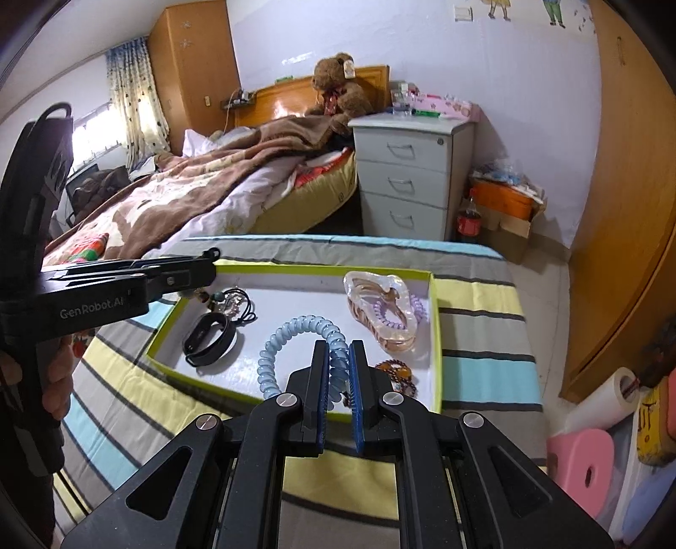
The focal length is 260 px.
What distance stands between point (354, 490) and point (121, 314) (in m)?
0.180

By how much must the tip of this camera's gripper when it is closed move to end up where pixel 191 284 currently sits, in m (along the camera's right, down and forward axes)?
(-0.094, -0.036, 0.019)

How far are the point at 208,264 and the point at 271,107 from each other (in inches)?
74.83

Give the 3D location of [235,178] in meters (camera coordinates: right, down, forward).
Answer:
(-0.361, -0.378, 0.825)

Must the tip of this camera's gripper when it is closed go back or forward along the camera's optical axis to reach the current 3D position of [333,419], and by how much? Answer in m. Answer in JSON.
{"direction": "forward", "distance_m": 0.051}

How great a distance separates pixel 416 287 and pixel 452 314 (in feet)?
0.156

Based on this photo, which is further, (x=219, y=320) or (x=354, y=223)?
(x=354, y=223)

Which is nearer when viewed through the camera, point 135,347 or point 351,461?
point 351,461

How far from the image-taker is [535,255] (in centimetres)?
100.3

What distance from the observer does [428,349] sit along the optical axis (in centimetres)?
22.2

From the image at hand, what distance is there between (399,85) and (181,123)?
70.71 inches

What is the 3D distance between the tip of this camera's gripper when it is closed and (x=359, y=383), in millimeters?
44

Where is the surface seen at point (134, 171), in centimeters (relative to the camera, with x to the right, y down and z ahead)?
(-193.8, -107.9, 176.3)

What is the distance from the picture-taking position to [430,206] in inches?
34.97

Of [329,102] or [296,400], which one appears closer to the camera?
[296,400]

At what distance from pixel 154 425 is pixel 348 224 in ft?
3.910

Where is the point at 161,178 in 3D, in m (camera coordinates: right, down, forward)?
(-1.107, -0.672, 1.278)

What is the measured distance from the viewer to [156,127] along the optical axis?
1.765 meters

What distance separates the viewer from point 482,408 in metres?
0.170

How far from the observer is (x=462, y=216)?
36.34 inches

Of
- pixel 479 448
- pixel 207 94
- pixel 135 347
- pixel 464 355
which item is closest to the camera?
pixel 479 448

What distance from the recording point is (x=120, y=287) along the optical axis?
0.083 meters

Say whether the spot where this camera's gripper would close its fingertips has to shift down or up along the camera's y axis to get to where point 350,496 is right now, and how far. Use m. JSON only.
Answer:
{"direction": "down", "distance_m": 0.113}

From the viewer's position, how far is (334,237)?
0.371 metres

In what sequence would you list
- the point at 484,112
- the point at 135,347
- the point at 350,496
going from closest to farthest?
the point at 350,496 → the point at 135,347 → the point at 484,112

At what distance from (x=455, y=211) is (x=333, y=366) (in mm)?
1020

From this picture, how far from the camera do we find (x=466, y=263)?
300mm
